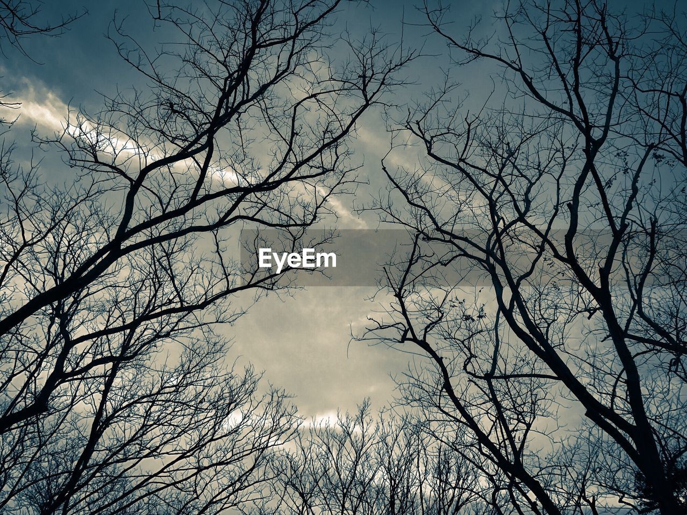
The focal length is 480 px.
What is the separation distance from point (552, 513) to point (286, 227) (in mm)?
5805

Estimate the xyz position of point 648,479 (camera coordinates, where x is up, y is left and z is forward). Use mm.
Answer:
(-3093, -4253, 6625)

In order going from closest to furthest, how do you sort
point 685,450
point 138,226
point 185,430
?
point 138,226 → point 685,450 → point 185,430

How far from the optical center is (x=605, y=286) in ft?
24.5

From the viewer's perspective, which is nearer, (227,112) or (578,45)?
(227,112)

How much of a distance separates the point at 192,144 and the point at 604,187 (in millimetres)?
6397

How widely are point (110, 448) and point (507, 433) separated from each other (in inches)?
271

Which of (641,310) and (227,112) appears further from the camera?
(641,310)

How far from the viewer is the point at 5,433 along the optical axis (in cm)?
805

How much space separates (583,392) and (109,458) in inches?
300

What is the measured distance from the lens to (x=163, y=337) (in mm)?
8453

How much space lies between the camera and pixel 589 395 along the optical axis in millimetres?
7113

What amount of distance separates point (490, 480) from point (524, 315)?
9.27 feet

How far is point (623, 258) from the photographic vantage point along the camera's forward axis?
890 centimetres

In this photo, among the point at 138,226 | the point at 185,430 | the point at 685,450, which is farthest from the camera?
the point at 185,430

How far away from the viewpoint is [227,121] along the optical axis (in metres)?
6.28

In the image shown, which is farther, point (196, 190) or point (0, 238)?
point (0, 238)

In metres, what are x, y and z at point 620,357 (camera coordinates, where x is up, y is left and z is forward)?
(-1.55, -4.30, 7.37)

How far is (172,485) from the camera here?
779cm

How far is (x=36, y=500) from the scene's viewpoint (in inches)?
312

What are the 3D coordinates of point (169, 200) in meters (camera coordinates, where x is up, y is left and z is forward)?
(0.87, 2.67, 7.30)

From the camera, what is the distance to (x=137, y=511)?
875cm

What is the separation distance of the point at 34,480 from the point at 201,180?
5.44m
